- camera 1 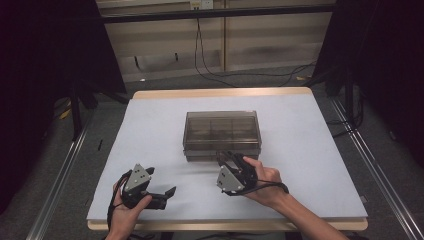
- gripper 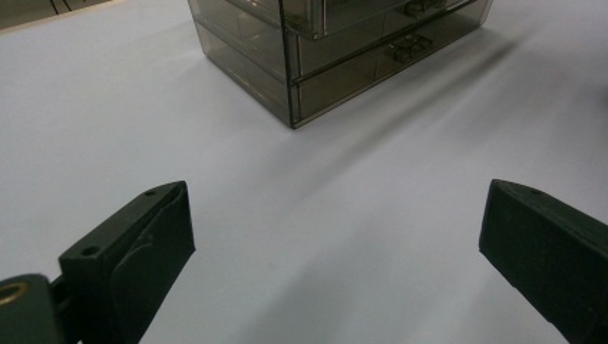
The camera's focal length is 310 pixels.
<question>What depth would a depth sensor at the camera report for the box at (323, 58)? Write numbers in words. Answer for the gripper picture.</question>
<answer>nineteen centimetres</answer>
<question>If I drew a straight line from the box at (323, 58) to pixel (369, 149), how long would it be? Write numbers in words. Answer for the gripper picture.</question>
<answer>six centimetres</answer>
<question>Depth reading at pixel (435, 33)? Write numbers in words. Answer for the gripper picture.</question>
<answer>twenty-five centimetres</answer>
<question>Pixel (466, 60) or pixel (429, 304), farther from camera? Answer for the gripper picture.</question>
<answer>pixel (466, 60)</answer>
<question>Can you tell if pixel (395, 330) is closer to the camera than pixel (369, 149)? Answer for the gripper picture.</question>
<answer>yes</answer>
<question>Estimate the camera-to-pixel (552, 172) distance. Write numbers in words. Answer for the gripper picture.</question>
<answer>nineteen centimetres</answer>
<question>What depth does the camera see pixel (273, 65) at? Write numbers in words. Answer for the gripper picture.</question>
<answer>nineteen centimetres</answer>
